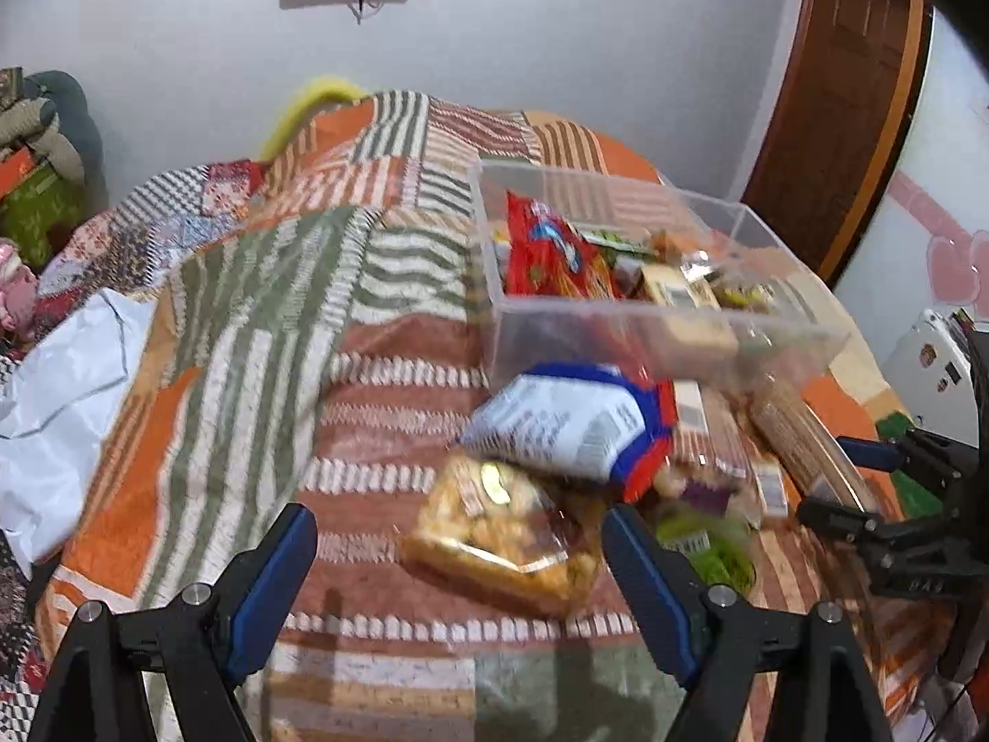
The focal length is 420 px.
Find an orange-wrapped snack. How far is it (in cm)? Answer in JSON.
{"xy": [503, 529], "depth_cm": 14.7}
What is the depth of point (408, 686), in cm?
13.2
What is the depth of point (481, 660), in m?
0.137
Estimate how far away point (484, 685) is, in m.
0.131
